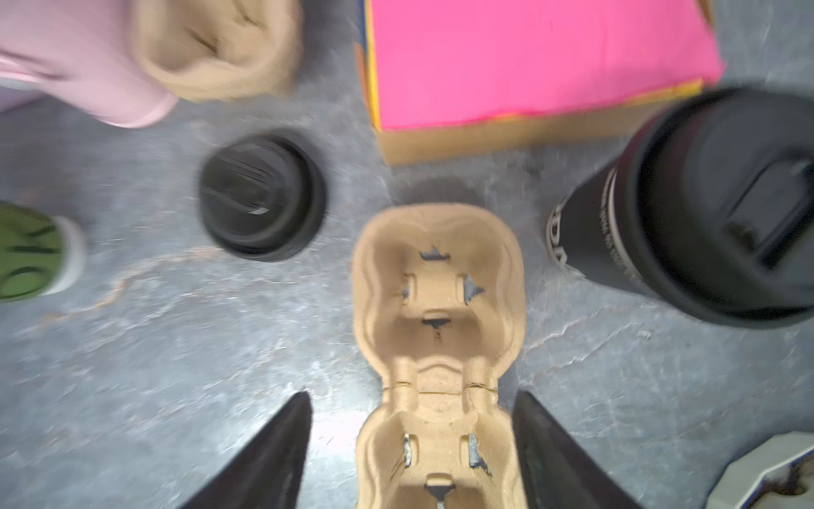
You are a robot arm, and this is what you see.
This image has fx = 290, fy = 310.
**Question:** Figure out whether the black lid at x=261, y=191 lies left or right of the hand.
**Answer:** Left.

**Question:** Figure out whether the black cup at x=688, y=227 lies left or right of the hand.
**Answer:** Right.

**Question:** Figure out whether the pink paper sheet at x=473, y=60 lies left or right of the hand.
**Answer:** Right.

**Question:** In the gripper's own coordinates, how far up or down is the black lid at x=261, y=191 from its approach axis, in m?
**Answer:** Up: 0.032 m.

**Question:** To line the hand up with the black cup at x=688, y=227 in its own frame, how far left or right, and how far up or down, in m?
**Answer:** Right: 0.097 m, then up: 0.049 m.

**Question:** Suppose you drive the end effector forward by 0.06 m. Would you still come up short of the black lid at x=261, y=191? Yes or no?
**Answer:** Yes.

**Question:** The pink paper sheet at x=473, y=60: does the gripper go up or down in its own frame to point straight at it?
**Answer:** Up.

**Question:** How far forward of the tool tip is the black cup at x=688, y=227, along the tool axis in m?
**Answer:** Roughly 0.030 m.

